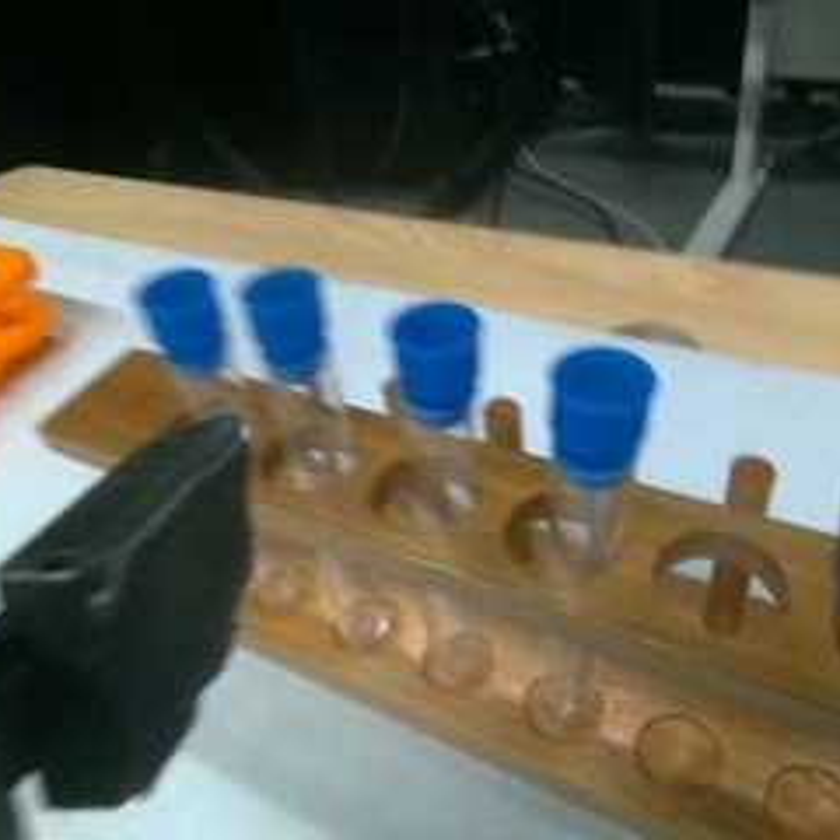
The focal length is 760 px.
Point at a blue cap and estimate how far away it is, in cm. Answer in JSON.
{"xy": [600, 376], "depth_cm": 11.9}
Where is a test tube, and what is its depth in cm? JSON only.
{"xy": [435, 330], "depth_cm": 13.4}
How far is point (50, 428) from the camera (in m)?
0.19
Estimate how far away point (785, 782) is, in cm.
17.4
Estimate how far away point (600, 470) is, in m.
0.12
